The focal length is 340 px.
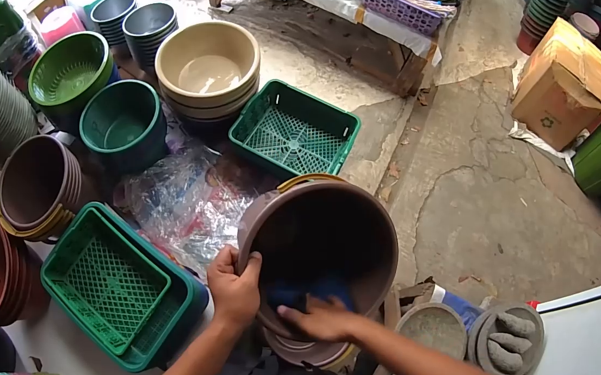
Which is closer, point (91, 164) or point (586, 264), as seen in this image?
point (91, 164)

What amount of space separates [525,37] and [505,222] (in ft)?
5.273

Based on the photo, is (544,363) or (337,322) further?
(544,363)

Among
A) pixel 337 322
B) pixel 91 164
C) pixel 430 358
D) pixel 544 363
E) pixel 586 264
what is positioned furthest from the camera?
pixel 586 264

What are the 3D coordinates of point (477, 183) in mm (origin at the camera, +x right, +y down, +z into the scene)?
(944, -4, 1618)

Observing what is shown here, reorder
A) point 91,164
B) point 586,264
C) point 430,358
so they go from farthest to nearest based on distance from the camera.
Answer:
point 586,264
point 91,164
point 430,358

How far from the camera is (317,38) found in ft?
6.383

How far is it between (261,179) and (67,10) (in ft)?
3.878

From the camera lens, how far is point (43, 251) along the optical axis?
0.792 metres

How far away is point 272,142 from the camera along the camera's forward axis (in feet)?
3.481

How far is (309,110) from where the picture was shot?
1.073 m

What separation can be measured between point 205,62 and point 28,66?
75.4 cm

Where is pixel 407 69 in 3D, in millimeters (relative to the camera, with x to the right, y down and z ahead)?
(566, -617, 1626)

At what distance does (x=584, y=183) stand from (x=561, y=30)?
1.007m

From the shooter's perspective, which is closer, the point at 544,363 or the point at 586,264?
the point at 544,363

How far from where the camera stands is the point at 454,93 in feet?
6.140

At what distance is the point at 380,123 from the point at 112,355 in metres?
1.602

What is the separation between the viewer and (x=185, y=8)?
2.043 metres

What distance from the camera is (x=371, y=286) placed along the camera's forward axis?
541 millimetres

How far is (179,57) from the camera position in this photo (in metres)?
0.939

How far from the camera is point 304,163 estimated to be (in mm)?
1046

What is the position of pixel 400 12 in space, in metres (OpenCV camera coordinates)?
(0.470, -0.813, 1.371)

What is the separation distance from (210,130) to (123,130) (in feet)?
0.989
